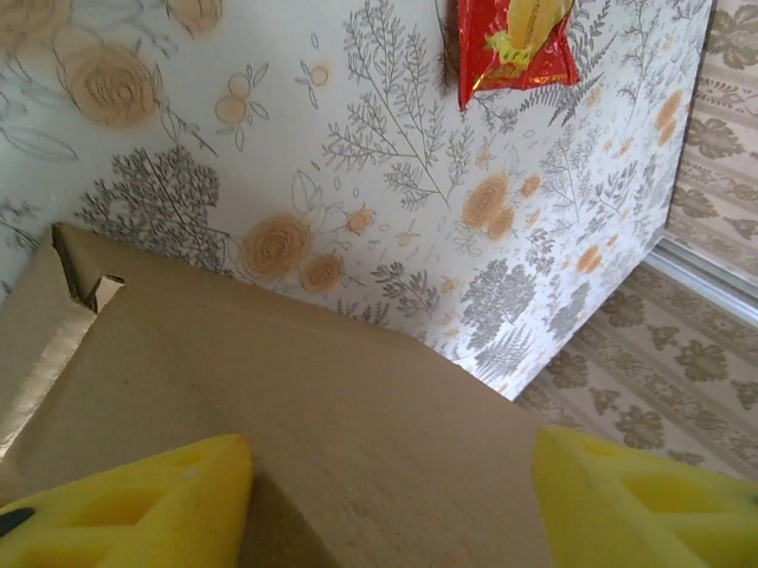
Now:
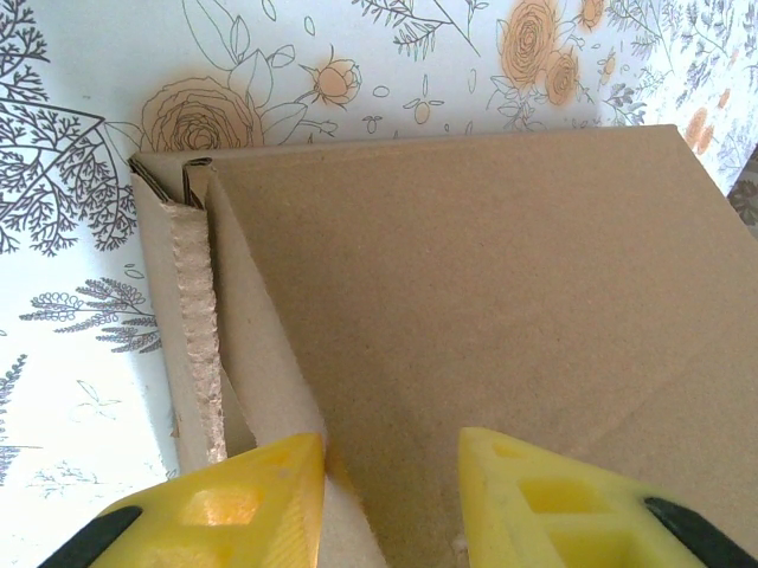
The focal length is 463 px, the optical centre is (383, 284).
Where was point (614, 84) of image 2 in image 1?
[535, 228]
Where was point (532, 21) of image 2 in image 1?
[489, 192]
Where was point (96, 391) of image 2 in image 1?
hidden
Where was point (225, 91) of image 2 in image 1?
[297, 224]
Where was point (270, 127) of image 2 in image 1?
[314, 243]
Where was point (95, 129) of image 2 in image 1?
[222, 240]
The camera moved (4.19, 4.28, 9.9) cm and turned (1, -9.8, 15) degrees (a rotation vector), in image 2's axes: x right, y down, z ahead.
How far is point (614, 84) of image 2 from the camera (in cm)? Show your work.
Same point in image 1: (535, 228)
Lens distortion: small
With the camera's turn undone = (535, 228) rotated by (-1, 9.8, -15) degrees = (607, 182)
Disparity in y = 182 - 84 = 98 px
Pixels from centre = 182 - 284 = -102 px
Depth = (focal length × move down - pixels from centre × move ahead) / disparity = (463 × 4.28 - (-102) × 9.9) / 98 = (1981.64 - (-1009.8)) / 98 = 2991.44 / 98 = 30.5 cm
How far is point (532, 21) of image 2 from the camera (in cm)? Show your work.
Same point in image 1: (489, 192)
Lens distortion: small
With the camera's turn undone = (489, 192) rotated by (-1, 9.8, -15) degrees = (547, 160)
Disparity in y = 160 - 21 = 139 px
Pixels from centre = 160 - 284 = -124 px
Depth = (focal length × move down - pixels from centre × move ahead) / disparity = (463 × 4.28 - (-124) × 9.9) / 139 = (1981.64 - (-1227.6)) / 139 = 3209.24 / 139 = 23.1 cm
